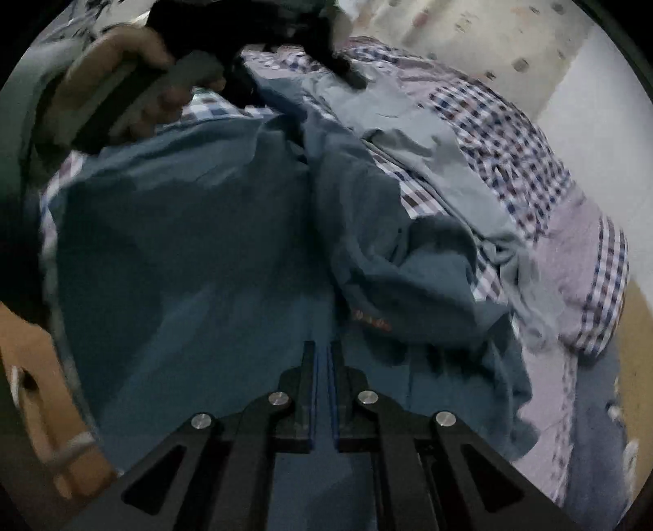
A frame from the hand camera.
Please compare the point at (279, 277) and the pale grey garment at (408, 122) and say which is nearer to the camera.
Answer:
the point at (279, 277)
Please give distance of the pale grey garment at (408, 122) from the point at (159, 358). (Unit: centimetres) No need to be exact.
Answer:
66 cm
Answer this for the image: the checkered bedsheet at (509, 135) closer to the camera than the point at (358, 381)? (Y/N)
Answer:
N
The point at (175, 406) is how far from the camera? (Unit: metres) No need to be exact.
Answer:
0.11 m
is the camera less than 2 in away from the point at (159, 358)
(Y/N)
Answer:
N
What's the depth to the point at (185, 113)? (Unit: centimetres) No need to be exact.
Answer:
25 cm
